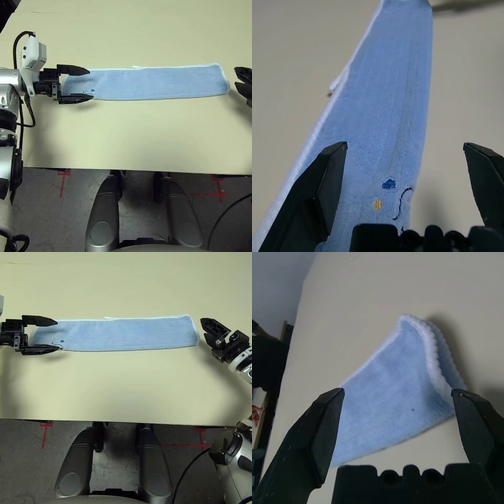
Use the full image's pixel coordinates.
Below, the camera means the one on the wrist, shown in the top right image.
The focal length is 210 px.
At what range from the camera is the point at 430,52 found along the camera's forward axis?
11.45 inches

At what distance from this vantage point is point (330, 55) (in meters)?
0.302

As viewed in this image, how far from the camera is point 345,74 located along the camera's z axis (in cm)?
26.5

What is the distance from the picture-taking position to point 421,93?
24.1 centimetres

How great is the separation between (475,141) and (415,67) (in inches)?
4.92

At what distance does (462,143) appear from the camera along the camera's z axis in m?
0.197

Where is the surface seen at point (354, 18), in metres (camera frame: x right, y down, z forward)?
(-0.041, -0.193, 0.371)

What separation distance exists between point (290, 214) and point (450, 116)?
0.187 m

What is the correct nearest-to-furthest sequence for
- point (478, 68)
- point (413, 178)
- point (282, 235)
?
point (282, 235), point (413, 178), point (478, 68)

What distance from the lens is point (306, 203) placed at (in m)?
0.075

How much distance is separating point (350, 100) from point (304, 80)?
0.079 m

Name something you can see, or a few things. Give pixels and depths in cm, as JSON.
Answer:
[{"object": "towel", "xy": [385, 121], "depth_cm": 21.3}]

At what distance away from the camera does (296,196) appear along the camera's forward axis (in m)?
0.076

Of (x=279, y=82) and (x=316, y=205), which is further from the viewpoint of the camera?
(x=279, y=82)

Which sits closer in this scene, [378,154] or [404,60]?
[378,154]

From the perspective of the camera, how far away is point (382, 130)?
206 mm

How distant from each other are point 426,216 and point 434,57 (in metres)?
0.212

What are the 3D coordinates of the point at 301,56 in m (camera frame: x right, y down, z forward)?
(-0.112, -0.102, 0.307)
